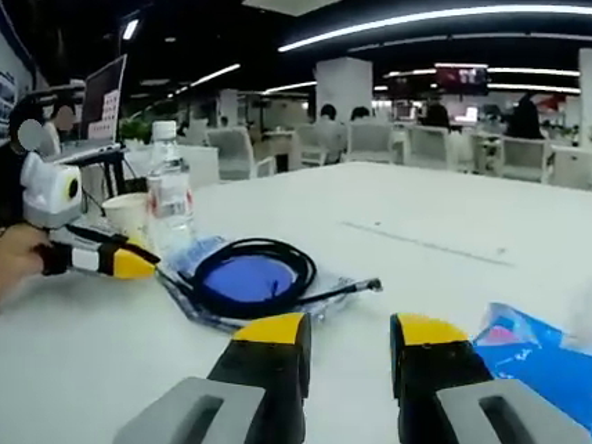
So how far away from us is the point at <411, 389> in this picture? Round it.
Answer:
Approximately 7 cm.
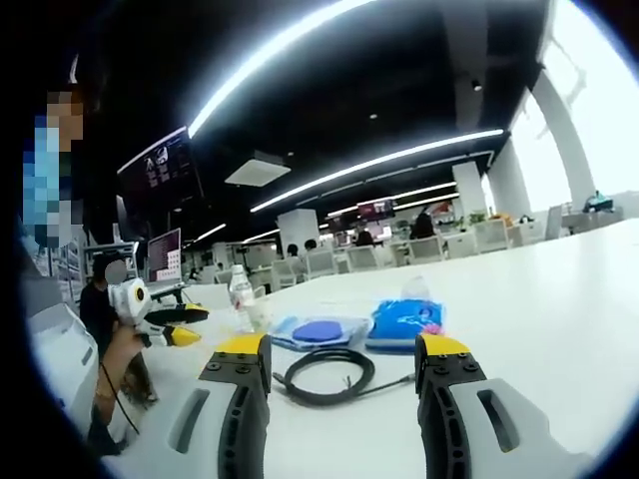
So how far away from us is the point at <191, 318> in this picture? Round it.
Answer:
Approximately 28 cm.
